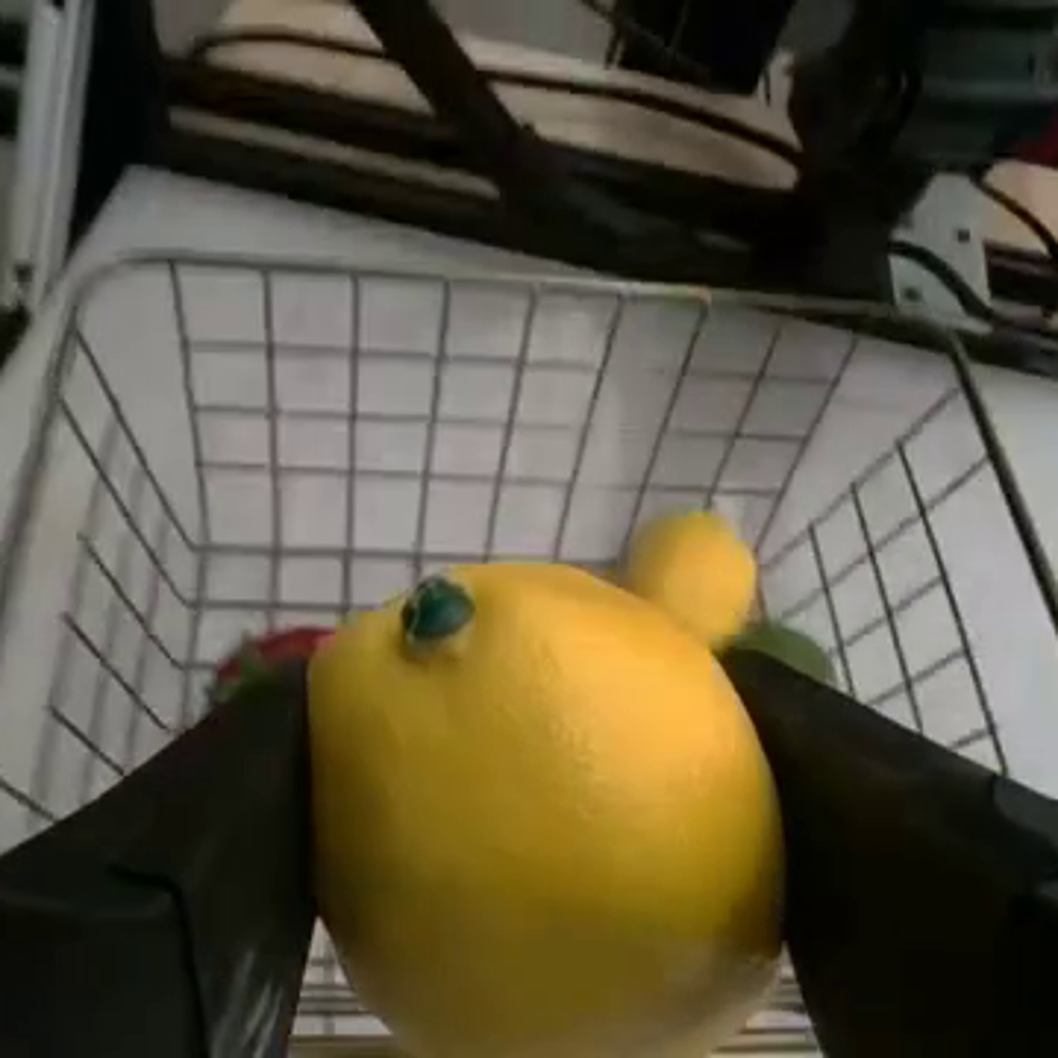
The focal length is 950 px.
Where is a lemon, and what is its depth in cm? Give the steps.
Pixel: (551, 827)
Endpoints: (315, 811), (777, 811)
Apparent size = 777 - 315 = 462 px
Physical size ~ 4.1 cm
Depth = focal length * physical size / apparent size = 950 * 4.1 / 462 = 8.4 cm
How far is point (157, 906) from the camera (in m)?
0.06
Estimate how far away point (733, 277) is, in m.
0.49
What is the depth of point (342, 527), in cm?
41.1
